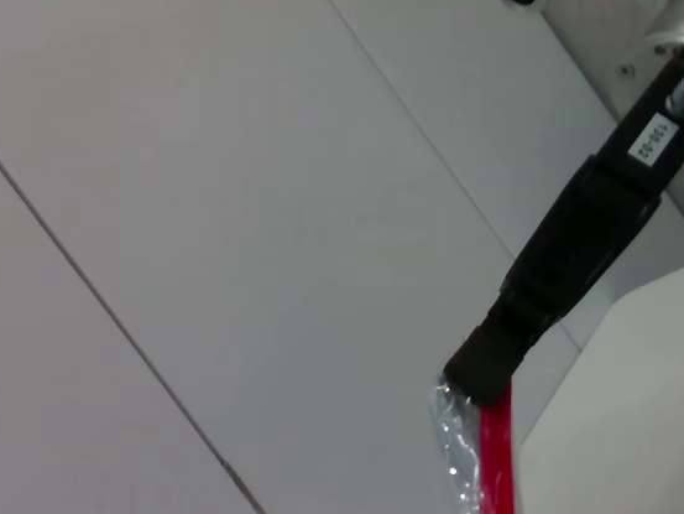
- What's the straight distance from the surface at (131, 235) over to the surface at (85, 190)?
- roughly 3.6 centimetres
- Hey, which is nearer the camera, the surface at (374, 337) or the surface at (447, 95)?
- the surface at (374, 337)
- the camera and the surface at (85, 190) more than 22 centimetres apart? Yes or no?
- yes
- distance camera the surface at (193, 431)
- roughly 42.0 centimetres
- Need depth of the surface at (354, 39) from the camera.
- roughly 60.1 centimetres
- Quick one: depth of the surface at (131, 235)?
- roughly 44.1 centimetres
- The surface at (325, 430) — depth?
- roughly 47.0 centimetres
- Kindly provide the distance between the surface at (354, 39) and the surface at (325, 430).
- roughly 31.1 centimetres
